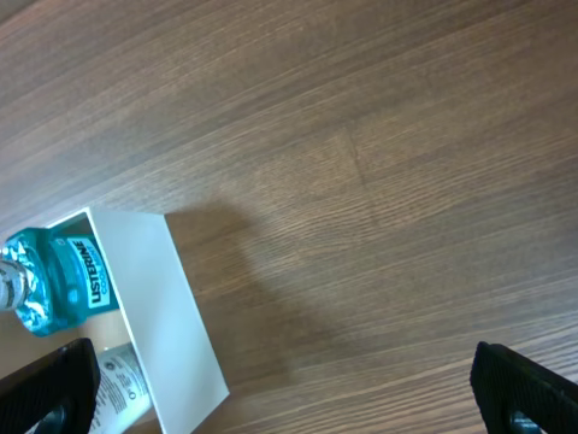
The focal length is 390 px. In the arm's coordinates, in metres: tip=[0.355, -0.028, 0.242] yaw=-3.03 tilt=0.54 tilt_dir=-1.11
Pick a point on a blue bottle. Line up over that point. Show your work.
Blue bottle: at (46, 282)
Going straight down, the gripper lands at: (354, 276)
Offset right in the picture: about -0.196 m
Offset up in the picture: about 0.001 m
Picture right, in the arm's axes = (cos(yaw), sin(yaw)) = (cos(-3.03), sin(-3.03)) = (-0.994, -0.111)
Picture up, in the arm's axes = (-sin(yaw), cos(yaw)) = (0.111, -0.994)
Move = offset right * picture right + offset up * picture up = -0.196 * (-0.994, -0.111) + 0.001 * (0.111, -0.994) = (0.195, 0.021) m
New position = tip + move = (0.355, -0.028) + (0.195, 0.021) = (0.550, -0.007) m
Distance to move = sqrt(0.195^2 + 0.021^2) = 0.196 m
Lined up before moving (within 0.02 m)? 0.196 >= 0.02, so no
